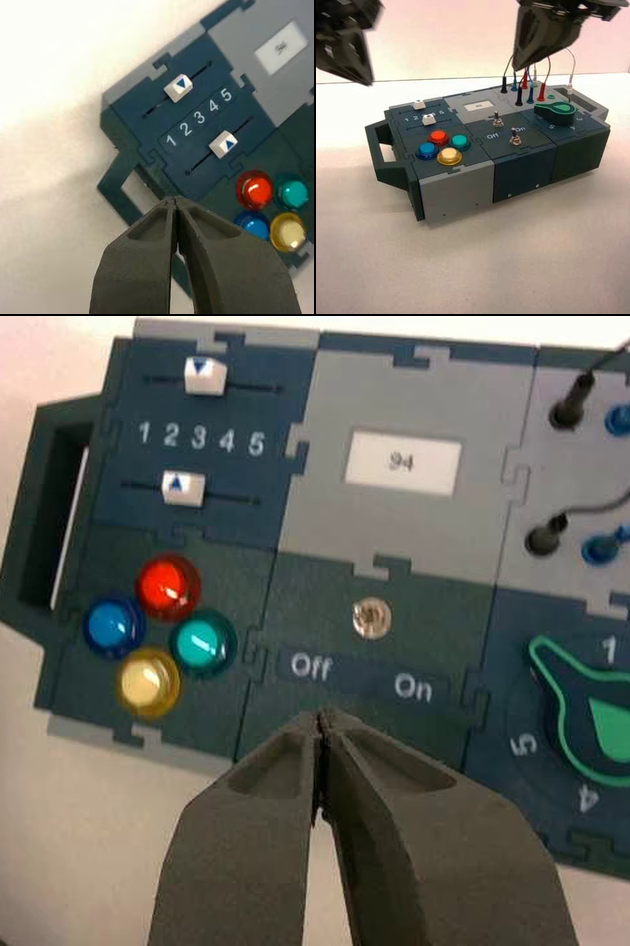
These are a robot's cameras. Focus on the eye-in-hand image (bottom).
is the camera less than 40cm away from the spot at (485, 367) yes
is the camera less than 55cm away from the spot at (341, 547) yes
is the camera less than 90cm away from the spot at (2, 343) yes
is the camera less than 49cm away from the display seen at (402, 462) yes
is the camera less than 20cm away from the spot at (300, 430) no
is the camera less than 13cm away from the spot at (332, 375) no
